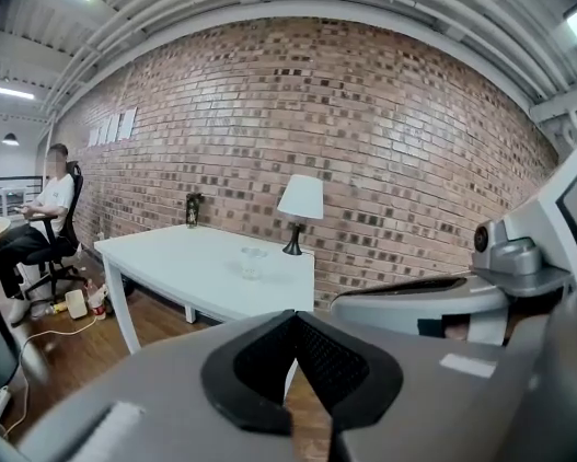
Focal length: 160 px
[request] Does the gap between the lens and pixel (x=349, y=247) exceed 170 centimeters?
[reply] No
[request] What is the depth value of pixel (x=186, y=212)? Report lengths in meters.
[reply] 0.908 meters or so.
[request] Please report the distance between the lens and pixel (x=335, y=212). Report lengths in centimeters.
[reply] Its depth is about 86.3 centimeters.
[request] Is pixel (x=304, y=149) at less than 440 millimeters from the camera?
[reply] No
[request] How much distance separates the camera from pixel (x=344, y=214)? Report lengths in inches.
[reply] The depth is 33.7 inches.
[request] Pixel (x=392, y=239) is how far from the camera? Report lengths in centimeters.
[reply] Estimated at 83.6 centimeters.
